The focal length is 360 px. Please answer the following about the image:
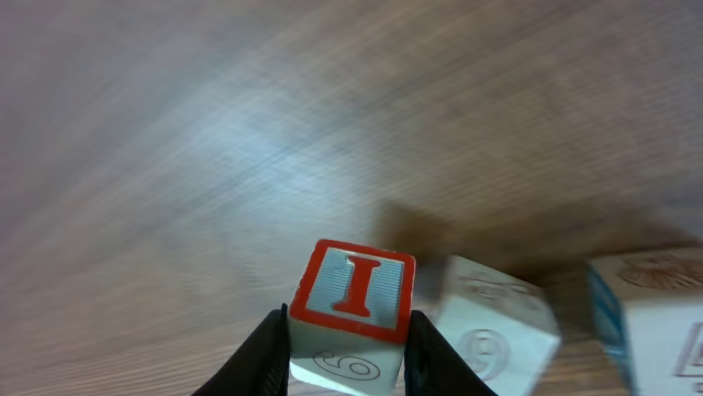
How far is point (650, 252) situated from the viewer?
0.107m

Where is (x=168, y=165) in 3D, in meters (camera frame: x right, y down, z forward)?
(-0.082, -0.014, 0.162)

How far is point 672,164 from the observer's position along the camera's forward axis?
10.1 cm

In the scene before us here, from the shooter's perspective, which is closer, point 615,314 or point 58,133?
point 615,314

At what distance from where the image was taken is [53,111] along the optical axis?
0.179m

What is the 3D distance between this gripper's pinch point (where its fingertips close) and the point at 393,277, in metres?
0.018

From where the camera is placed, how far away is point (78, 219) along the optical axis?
0.191 m

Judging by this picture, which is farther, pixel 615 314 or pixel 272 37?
pixel 272 37

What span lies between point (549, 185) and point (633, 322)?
0.044 meters

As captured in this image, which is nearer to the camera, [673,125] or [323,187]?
[673,125]

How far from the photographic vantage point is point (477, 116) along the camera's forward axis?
11.5cm

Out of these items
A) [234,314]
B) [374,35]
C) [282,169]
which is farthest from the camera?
[234,314]

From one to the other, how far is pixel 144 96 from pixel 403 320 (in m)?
0.146

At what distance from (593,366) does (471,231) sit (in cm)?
6.2

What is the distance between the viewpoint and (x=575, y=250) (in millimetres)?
114

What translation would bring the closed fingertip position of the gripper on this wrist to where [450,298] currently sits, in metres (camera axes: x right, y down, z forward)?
(0.030, -0.006, 0.007)

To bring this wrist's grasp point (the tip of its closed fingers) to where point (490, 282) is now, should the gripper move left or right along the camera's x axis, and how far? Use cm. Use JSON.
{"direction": "right", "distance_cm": 4.5}

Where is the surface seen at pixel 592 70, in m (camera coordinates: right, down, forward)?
(0.071, -0.036, 0.102)

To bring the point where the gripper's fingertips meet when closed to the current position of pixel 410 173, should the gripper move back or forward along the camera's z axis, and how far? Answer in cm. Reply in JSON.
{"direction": "forward", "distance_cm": 3.2}

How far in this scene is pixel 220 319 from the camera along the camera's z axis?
17.3cm

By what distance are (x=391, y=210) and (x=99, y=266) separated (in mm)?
168

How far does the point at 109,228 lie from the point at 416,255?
159mm

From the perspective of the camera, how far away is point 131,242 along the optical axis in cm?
18.1

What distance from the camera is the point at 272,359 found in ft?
0.240

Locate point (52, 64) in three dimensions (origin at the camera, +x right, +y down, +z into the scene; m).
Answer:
(-0.144, -0.065, 0.172)

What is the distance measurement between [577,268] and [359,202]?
0.250 ft

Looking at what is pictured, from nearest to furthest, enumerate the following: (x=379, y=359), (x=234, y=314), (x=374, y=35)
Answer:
1. (x=379, y=359)
2. (x=374, y=35)
3. (x=234, y=314)
